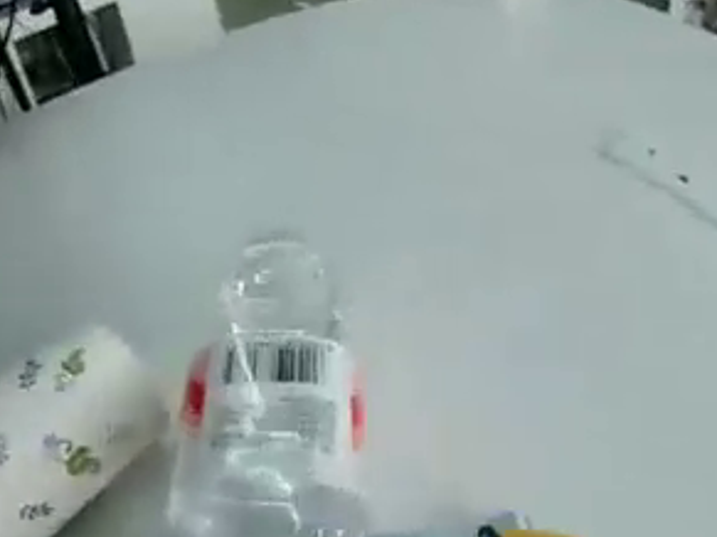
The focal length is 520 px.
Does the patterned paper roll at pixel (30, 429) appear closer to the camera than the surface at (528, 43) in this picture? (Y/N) Y
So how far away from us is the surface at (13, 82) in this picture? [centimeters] I'd say 120 cm.
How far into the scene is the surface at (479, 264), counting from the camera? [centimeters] It's roughly 26 cm from the lens.
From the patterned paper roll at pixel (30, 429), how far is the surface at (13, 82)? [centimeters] It's about 152 cm.
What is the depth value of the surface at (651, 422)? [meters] The camera is 0.19 m from the surface at (651, 422).
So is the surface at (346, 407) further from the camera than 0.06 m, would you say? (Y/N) Y
